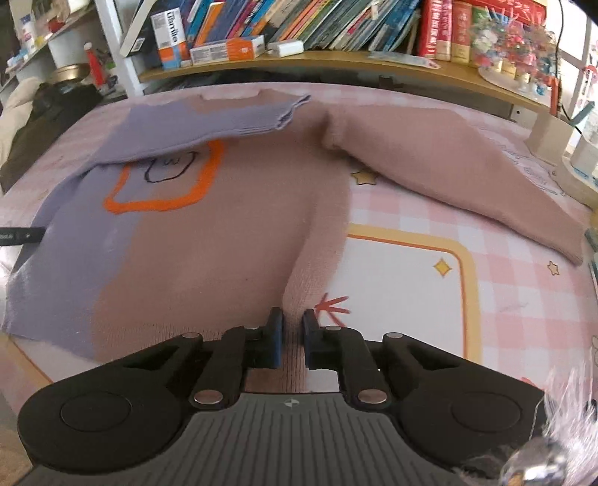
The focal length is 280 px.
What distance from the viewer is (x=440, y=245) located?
19.0 cm

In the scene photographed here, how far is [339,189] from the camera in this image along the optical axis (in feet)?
0.744

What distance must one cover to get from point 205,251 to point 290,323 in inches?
3.61

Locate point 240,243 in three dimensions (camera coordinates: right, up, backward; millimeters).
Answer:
(-35, 5, -197)

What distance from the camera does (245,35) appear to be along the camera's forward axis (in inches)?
16.96

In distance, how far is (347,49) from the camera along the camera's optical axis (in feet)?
1.350

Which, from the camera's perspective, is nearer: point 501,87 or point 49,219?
point 49,219

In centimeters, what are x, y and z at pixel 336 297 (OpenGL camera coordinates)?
(3.0, -3.1, -17.5)

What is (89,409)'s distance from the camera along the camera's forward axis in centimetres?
4.2

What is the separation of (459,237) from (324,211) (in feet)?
0.364

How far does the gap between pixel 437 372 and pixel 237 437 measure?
0.051m

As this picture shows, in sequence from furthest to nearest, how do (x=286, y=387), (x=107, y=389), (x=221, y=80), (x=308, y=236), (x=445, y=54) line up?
(x=221, y=80)
(x=445, y=54)
(x=308, y=236)
(x=286, y=387)
(x=107, y=389)

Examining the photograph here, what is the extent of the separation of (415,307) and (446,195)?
110 mm

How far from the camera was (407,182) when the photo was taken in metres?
0.222

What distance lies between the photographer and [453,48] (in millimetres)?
365

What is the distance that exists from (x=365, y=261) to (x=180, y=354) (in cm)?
14.5

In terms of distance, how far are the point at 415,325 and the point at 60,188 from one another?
421 mm

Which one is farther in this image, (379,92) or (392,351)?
(379,92)

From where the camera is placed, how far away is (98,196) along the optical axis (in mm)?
265

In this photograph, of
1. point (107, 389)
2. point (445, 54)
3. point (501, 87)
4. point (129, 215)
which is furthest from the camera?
point (445, 54)

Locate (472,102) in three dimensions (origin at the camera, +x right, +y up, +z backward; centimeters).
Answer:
(43.0, 34.4, -48.2)

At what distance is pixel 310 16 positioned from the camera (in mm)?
376

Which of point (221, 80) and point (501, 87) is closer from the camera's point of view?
point (501, 87)
